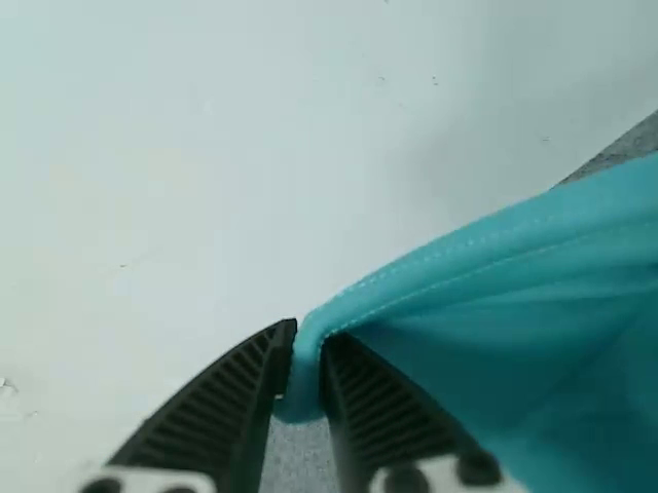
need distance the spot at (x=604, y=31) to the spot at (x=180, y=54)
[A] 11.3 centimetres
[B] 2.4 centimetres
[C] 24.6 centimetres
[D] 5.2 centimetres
C
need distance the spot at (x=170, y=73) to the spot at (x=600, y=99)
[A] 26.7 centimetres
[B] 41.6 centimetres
A
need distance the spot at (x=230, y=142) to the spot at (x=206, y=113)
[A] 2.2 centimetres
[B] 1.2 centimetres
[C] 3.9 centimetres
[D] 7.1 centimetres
A
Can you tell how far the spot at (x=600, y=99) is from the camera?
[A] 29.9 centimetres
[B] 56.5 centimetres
A
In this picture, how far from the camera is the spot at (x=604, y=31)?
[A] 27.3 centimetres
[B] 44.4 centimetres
A
